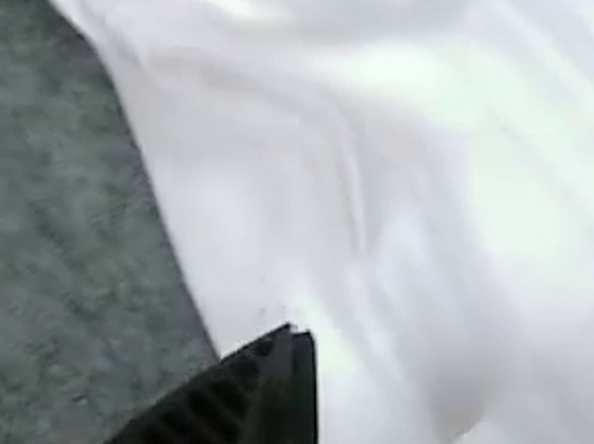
Query: what depth is the surface at <524, 108> at
[A] 0.186 m
[B] 0.054 m
[C] 0.100 m
Result: [A] 0.186 m
Query: At what distance from the camera does the white shirt at <424, 102> appear?
[A] 0.372 m
[B] 0.187 m
Result: [B] 0.187 m
Query: Could you estimate how far the surface at <528, 290> is from the camera?
[A] 0.206 m
[B] 0.113 m
Result: [A] 0.206 m
Query: Tell me how far it is between the white shirt at <424, 102> and the surface at <524, 108>.
[A] 0.020 m
[B] 0.042 m
Result: [A] 0.020 m
